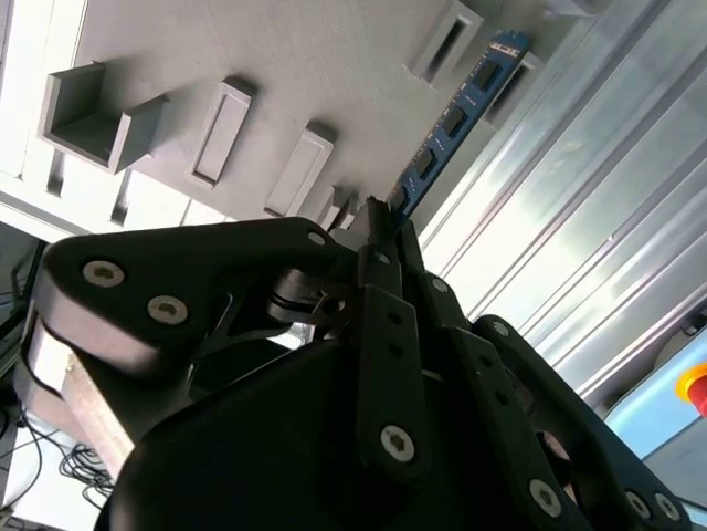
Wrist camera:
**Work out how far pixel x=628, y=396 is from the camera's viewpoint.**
301mm

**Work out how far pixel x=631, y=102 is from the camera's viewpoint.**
229mm

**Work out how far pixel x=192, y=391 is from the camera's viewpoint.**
77mm

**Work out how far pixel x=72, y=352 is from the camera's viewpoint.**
71mm

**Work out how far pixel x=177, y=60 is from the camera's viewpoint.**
219mm

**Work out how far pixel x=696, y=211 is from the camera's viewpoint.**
260mm

